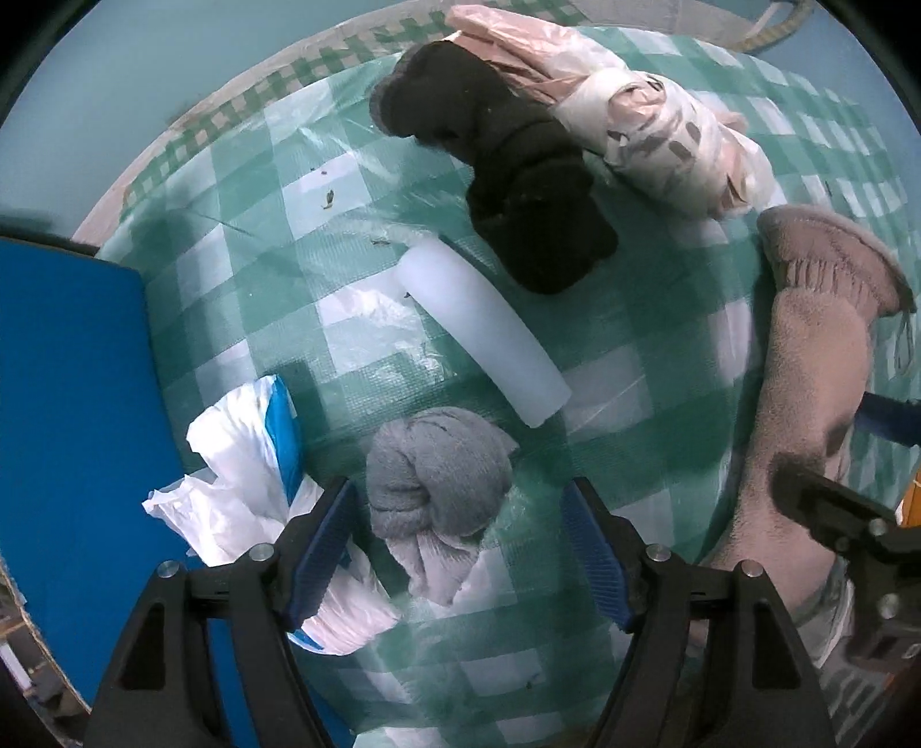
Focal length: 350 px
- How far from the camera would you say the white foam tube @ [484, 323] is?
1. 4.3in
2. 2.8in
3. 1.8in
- 1
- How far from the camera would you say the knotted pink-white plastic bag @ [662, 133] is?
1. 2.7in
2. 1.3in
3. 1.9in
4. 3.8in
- 1
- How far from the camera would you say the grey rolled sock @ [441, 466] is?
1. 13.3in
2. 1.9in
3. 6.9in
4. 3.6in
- 4
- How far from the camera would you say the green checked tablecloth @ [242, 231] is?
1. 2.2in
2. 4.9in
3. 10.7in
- 2
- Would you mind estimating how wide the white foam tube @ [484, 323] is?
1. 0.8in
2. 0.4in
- 1
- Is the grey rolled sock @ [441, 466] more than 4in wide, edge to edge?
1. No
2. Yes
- 1
